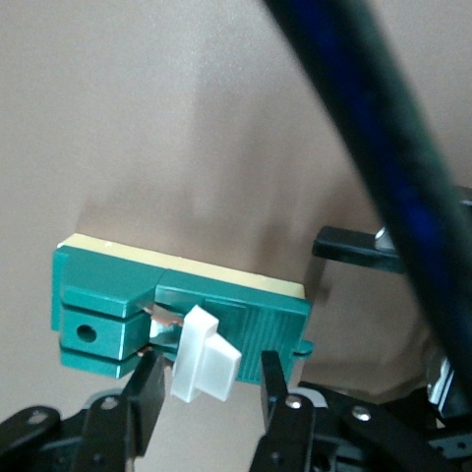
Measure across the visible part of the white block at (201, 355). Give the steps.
True size ≈ 2.5 cm
Opposite edges: (178, 351), (239, 363)
Size in pixels = sqrt((239 - 178)^2 + (363 - 351)^2) = 62 px
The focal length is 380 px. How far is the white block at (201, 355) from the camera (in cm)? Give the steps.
Distance = focal length * true size / size in pixels = 380 * 2.5 / 62 = 15.3 cm
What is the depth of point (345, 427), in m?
0.105
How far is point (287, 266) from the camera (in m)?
0.187
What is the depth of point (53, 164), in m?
0.183
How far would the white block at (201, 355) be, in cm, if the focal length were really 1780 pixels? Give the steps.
Distance = focal length * true size / size in pixels = 1780 * 2.5 / 62 = 71.8 cm
